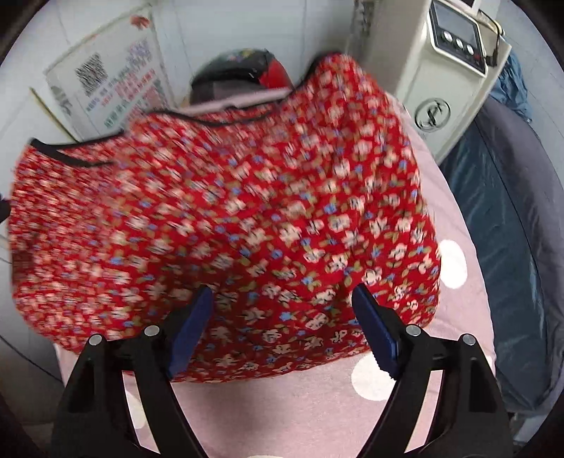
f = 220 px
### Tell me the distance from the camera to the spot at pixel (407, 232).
12.6 cm

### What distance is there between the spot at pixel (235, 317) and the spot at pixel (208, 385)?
11.7 cm

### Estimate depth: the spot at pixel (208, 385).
17.2 cm

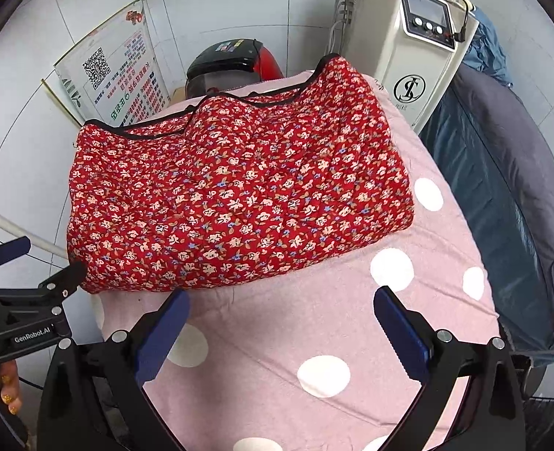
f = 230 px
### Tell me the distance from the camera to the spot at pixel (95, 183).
22.8 cm

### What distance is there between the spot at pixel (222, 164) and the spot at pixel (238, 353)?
23.5 cm

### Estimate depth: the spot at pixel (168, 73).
99.6 cm

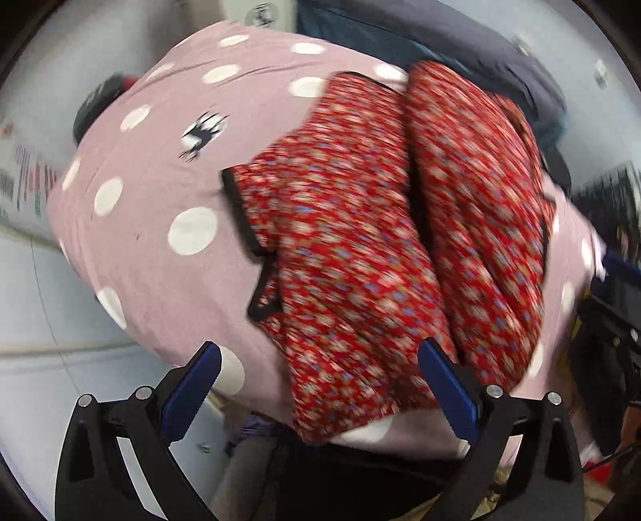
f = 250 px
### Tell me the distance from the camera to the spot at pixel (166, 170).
29.8 cm

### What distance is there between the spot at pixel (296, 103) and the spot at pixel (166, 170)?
23.3 cm

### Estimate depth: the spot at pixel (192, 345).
26.3 cm

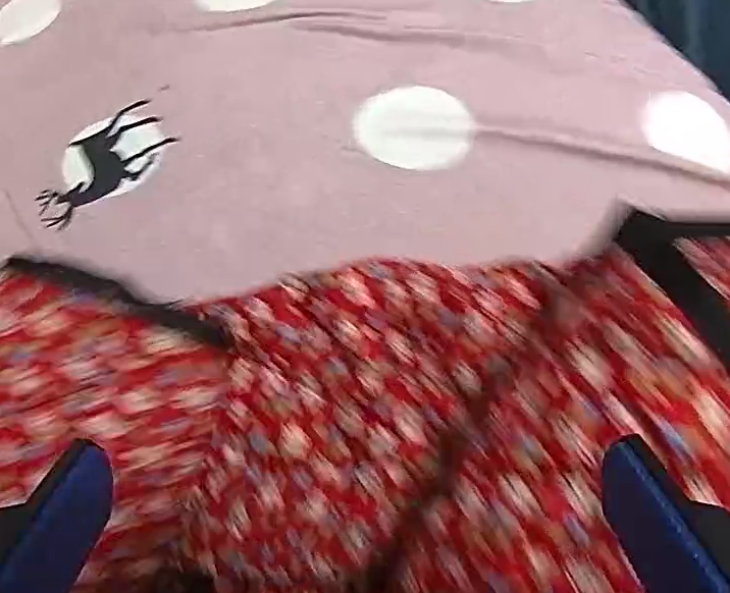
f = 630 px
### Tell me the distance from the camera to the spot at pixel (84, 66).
39.0 cm

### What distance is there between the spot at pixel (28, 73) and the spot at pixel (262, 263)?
25.1 cm

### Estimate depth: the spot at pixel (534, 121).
36.8 cm

